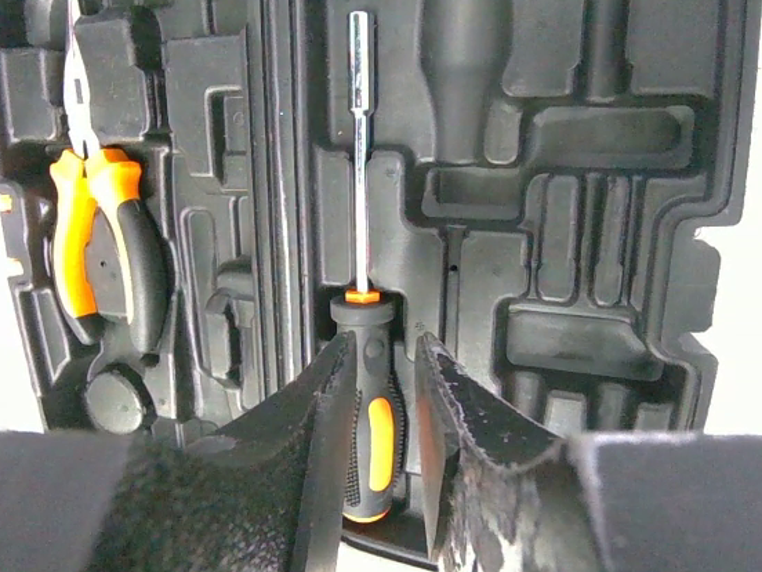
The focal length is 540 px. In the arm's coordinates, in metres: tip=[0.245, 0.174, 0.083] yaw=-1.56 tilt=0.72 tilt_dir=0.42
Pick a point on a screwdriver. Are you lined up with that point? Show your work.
Screwdriver: pixel (365, 314)
Where the gripper would land if lowered straight down: (436, 294)
Gap right in the image: about -0.025 m
Gap up in the image: about -0.008 m
Image right, in the arm's axes = (cos(yaw), sin(yaw)) = (cos(-1.56), sin(-1.56)) = (0.011, -1.000)
Image up, in the arm's axes = (-sin(yaw), cos(yaw)) = (1.000, 0.011)
Move = gap right * image right + gap up * image up = -0.025 * (0.011, -1.000) + (-0.008) * (1.000, 0.011) = (-0.008, 0.025) m
Target = tip + move = (0.245, 0.174) + (-0.008, 0.025) = (0.237, 0.199) m
Distance to move = sqrt((-0.008)^2 + 0.025^2) = 0.026 m
Lined up (within 0.02 m)? 0.026 >= 0.02, so no
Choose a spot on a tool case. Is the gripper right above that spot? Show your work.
Tool case: pixel (565, 79)
Where the gripper would land if lowered straight down: (436, 294)
Gap right in the image: about 0.042 m
Gap up in the image: about 0.074 m
Image right, in the arm's axes = (cos(yaw), sin(yaw)) = (cos(-1.56), sin(-1.56)) = (0.011, -1.000)
Image up, in the arm's axes = (-sin(yaw), cos(yaw)) = (1.000, 0.011)
Move = gap right * image right + gap up * image up = 0.042 * (0.011, -1.000) + 0.074 * (1.000, 0.011) = (0.074, -0.041) m
Target = tip + move = (0.245, 0.174) + (0.074, -0.041) = (0.319, 0.133) m
Distance to move = sqrt(0.074^2 + (-0.041)^2) = 0.085 m
Lined up (within 0.02 m)? 0.085 >= 0.02, so no
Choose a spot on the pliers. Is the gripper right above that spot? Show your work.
Pliers: pixel (93, 176)
Where the gripper would land if lowered straight down: (436, 294)
Gap right in the image: about -0.153 m
Gap up in the image: about 0.043 m
Image right, in the arm's axes = (cos(yaw), sin(yaw)) = (cos(-1.56), sin(-1.56)) = (0.011, -1.000)
Image up, in the arm's axes = (-sin(yaw), cos(yaw)) = (1.000, 0.011)
Move = gap right * image right + gap up * image up = -0.153 * (0.011, -1.000) + 0.043 * (1.000, 0.011) = (0.041, 0.153) m
Target = tip + move = (0.245, 0.174) + (0.041, 0.153) = (0.286, 0.327) m
Distance to move = sqrt(0.041^2 + 0.153^2) = 0.158 m
Lined up (within 0.02 m)? 0.158 >= 0.02, so no
